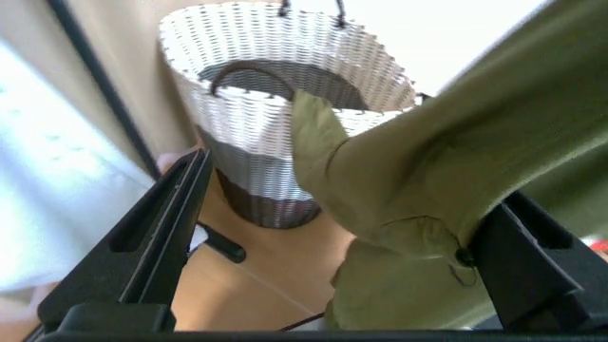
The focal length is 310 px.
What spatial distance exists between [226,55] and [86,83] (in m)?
0.333

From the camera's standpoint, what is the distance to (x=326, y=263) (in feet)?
2.724

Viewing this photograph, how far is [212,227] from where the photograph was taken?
0.862 metres

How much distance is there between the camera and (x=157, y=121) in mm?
824

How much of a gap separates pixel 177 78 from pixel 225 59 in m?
0.278

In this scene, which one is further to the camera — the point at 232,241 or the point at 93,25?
the point at 232,241

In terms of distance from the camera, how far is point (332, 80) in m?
0.802

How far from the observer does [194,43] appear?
2.429 ft

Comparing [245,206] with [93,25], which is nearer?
[93,25]

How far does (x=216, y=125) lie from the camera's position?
599 millimetres

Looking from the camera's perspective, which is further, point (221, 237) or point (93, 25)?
point (221, 237)

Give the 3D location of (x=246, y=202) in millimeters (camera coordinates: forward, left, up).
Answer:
(791, 139, -85)

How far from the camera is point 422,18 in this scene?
2.855ft

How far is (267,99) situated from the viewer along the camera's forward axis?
0.508 m

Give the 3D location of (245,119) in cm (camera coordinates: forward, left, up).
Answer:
(55.9, 10.0, 9.0)

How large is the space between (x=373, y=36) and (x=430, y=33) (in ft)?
1.242

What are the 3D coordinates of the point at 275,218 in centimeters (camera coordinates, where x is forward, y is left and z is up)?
(81.5, 6.6, -13.0)

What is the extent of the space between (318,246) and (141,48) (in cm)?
65.0

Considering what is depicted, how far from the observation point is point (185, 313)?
2.395 ft

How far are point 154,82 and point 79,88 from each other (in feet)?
0.578

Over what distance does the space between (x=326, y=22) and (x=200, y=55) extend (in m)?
0.318
